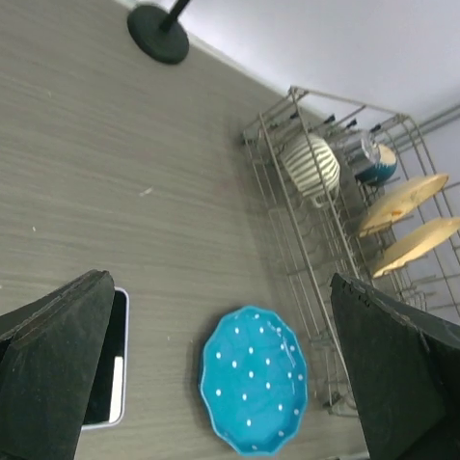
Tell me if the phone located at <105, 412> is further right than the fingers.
no

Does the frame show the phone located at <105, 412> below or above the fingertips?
below

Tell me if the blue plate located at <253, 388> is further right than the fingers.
yes

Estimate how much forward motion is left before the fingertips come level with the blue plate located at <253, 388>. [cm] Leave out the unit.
8.8

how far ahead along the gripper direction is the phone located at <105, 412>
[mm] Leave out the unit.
28

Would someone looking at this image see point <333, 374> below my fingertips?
yes

